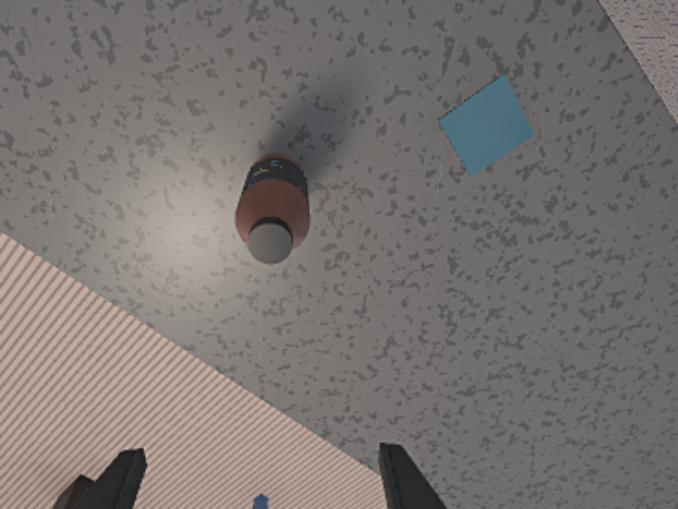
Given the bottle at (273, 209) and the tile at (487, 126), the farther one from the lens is the tile.
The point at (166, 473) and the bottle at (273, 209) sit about 176cm from each other.
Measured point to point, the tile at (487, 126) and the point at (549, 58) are 7cm apart.
